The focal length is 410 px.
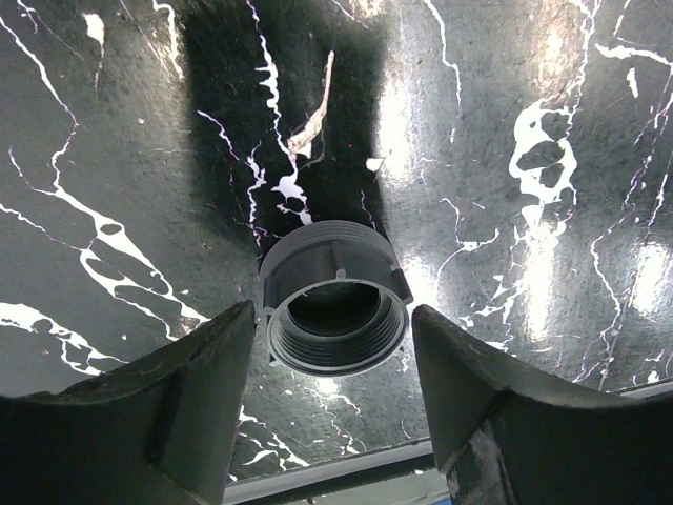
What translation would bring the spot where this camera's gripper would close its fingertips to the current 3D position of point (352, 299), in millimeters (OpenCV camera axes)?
(8, -1, 25)

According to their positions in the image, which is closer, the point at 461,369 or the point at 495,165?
the point at 461,369

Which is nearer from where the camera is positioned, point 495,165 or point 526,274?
point 495,165

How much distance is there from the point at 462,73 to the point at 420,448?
0.780ft

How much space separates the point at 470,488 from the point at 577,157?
0.124 meters

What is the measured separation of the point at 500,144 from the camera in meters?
0.144

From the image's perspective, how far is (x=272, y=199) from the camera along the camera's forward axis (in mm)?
147

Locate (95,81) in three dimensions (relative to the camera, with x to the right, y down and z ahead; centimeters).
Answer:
(-7.0, -5.1, 11.7)

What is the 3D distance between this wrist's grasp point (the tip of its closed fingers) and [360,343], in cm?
2.5

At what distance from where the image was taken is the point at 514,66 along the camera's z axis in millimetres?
129

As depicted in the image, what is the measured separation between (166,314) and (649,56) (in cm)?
20.0

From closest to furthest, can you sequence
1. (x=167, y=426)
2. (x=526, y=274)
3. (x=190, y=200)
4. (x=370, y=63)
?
(x=167, y=426), (x=370, y=63), (x=190, y=200), (x=526, y=274)

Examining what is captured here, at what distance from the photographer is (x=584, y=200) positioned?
163 mm

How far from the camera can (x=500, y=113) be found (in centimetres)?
13.7

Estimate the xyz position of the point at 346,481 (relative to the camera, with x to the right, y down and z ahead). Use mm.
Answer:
(6, 161, 291)

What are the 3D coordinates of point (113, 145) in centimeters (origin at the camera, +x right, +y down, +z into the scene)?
(-7.1, -3.5, 12.9)

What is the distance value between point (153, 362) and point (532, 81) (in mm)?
138

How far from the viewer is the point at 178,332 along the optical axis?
181mm

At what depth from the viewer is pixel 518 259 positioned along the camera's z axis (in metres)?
0.178

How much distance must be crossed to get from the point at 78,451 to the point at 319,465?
0.245 meters

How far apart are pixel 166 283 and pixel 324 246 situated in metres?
0.069

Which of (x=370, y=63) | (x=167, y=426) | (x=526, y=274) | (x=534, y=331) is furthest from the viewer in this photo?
(x=534, y=331)

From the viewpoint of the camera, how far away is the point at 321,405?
0.226 meters

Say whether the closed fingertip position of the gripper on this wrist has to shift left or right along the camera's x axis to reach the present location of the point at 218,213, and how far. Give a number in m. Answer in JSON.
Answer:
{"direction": "left", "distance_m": 0.041}

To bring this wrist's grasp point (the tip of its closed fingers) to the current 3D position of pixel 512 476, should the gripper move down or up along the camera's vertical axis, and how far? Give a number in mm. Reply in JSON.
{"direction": "down", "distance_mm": 17}

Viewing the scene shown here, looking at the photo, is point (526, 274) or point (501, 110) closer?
point (501, 110)

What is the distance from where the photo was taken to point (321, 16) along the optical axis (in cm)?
11.4
